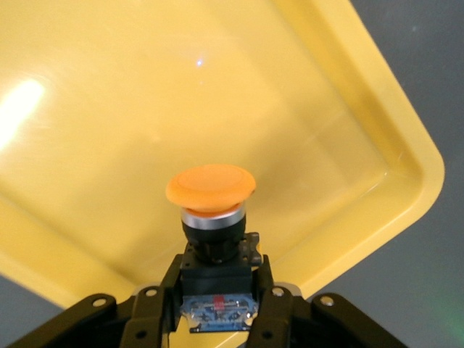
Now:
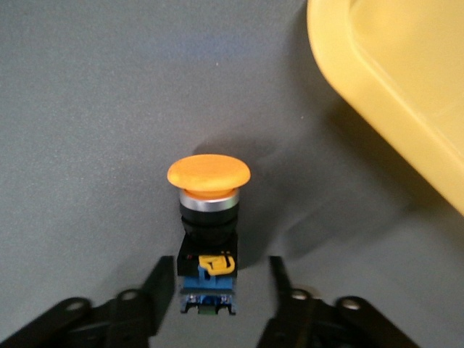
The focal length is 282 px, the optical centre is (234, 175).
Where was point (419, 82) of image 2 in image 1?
out of view
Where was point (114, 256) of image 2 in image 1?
out of view
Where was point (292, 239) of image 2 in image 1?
out of view
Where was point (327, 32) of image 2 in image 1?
out of view
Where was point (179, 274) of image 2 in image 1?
moved
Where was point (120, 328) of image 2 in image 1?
on the gripper
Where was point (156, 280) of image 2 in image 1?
on the gripper
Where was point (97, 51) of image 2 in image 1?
out of view
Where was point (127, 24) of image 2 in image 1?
out of view
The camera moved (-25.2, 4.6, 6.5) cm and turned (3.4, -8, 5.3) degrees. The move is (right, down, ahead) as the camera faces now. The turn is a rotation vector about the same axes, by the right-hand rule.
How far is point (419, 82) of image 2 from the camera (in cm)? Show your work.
Same point in image 1: out of view, so can't triangulate
Depth: about 13.3 cm
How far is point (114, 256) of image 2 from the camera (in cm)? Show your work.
Same point in image 1: out of view, so can't triangulate
Depth: about 17.0 cm
